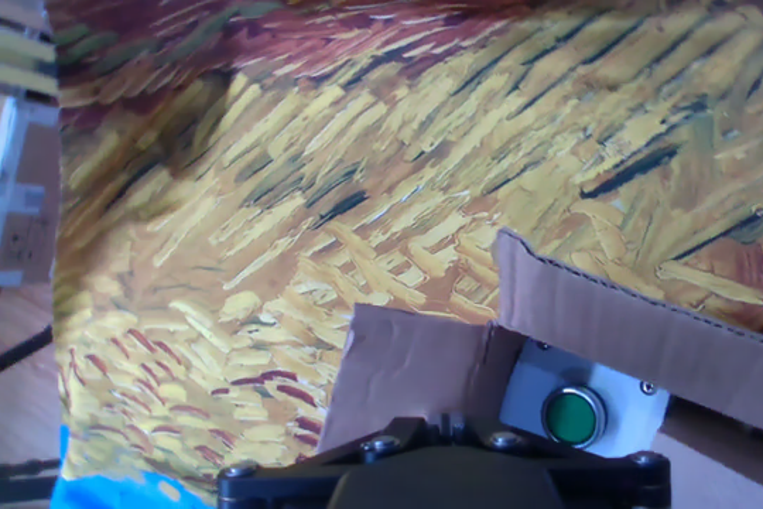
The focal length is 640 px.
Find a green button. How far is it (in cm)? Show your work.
Pixel: (571, 419)
Opposite edges: (546, 419), (596, 419)
Span in the image = 596 - 546 = 50 px
Real span ≈ 2.4 cm
Depth = focal length · real span / span in the image = 640 · 2.4 / 50 = 30.7 cm
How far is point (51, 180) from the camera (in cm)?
135.4
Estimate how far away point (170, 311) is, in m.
0.507
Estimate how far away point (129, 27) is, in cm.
43.5
